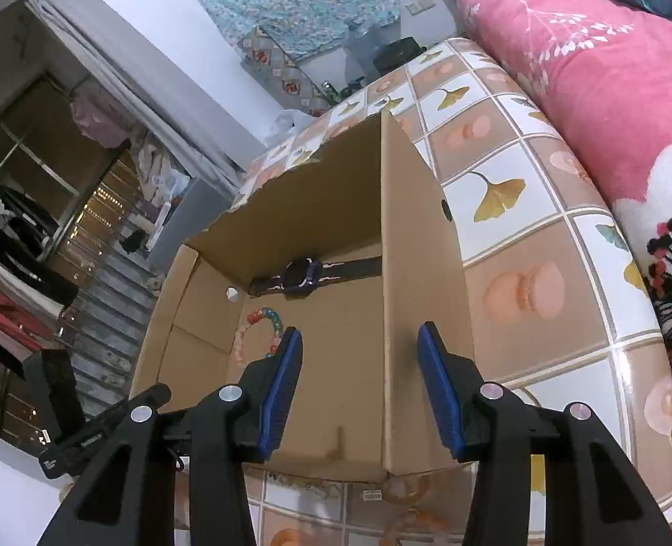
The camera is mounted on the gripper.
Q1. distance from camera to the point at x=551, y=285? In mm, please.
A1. Close to 163 mm.

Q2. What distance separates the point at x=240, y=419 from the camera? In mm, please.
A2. 72 mm from the camera.

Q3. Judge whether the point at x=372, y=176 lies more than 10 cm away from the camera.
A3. yep

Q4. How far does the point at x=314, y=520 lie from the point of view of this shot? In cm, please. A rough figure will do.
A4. Estimated at 20 cm.

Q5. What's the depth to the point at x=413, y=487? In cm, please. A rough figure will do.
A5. That's 17 cm.

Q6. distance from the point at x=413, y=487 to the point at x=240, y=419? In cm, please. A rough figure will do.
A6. My estimate is 16 cm.

